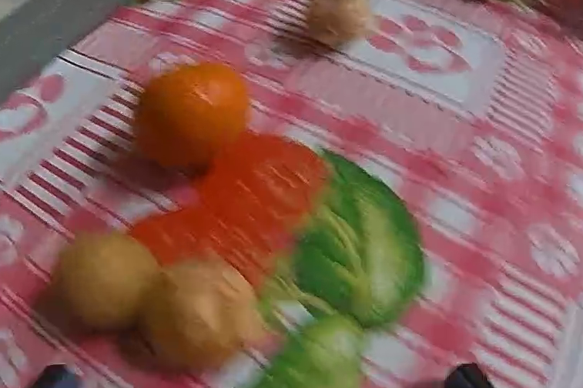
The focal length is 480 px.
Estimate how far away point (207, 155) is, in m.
0.135
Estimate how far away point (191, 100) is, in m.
0.127
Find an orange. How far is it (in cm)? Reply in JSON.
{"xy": [192, 109], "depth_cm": 12.7}
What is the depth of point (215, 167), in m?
0.152
